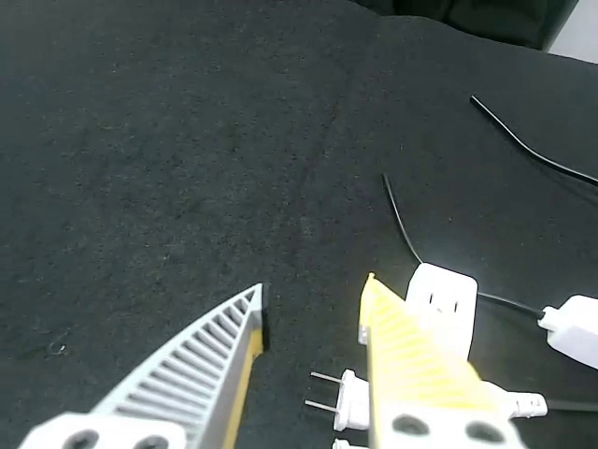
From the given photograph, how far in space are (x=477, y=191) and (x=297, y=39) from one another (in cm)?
19.2

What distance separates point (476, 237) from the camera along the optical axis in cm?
24.7

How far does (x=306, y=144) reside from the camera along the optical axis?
28.2cm

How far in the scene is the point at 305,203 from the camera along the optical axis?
25.3 cm

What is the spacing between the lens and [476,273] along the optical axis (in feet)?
0.76

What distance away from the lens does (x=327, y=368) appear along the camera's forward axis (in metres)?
0.20

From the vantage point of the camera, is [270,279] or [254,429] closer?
[254,429]

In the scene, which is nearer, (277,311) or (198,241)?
(277,311)

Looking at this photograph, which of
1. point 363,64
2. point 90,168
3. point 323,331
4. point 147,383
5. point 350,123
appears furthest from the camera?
point 363,64

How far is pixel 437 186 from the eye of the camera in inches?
10.55

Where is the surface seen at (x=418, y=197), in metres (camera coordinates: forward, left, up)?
(0.262, -0.079, 0.014)

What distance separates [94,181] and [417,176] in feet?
0.65

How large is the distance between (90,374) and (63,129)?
163mm

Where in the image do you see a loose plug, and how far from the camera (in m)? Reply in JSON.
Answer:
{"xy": [345, 401], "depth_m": 0.177}

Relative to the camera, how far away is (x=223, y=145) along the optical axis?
0.28 meters

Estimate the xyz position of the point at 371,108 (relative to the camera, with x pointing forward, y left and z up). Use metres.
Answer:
(0.308, -0.060, 0.081)

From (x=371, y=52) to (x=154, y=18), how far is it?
0.599ft

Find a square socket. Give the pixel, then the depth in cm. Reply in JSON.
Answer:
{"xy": [441, 299], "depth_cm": 20.1}

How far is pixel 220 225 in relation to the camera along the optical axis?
239mm
